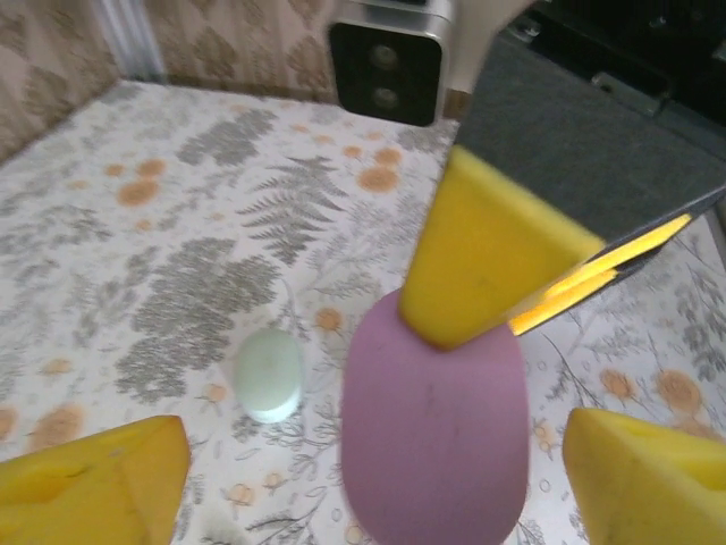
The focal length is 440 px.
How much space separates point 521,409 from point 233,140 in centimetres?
47.9

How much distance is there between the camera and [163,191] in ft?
1.438

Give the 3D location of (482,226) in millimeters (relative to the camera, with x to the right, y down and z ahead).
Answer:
(22, -9, 85)

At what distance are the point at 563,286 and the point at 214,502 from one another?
235mm

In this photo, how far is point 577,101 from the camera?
0.290 ft

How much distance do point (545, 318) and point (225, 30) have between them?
1.982ft

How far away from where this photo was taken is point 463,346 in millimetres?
96

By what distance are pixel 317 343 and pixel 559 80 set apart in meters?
0.255

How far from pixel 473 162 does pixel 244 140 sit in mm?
460

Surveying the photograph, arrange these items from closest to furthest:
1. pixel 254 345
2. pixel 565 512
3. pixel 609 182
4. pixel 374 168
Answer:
pixel 609 182
pixel 565 512
pixel 254 345
pixel 374 168

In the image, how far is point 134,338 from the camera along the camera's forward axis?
0.322 m

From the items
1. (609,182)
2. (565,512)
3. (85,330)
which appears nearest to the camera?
(609,182)

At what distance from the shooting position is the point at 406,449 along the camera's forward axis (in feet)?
0.306

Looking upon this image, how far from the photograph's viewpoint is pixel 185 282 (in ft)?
1.173

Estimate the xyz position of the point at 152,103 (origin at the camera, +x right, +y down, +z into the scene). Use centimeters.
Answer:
(-27.3, -21.5, 55.8)

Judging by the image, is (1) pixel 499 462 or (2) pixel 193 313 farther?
(2) pixel 193 313

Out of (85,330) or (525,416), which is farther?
(85,330)

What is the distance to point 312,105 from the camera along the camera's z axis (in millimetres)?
549

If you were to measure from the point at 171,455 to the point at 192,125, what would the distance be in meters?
0.514

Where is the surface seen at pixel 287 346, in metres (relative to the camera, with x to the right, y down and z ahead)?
(-0.051, 0.047, 0.285)

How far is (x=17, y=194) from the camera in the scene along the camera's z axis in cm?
43.7

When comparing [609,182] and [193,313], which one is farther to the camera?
[193,313]

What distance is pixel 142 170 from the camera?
46.1 centimetres
